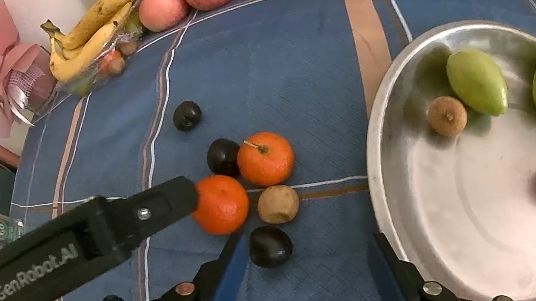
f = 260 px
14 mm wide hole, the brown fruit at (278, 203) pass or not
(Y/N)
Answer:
N
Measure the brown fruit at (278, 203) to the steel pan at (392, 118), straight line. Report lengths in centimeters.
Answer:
approx. 8.3 cm
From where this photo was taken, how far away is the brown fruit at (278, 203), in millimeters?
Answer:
approx. 149 mm
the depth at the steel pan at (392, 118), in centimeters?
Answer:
approx. 14.4 cm
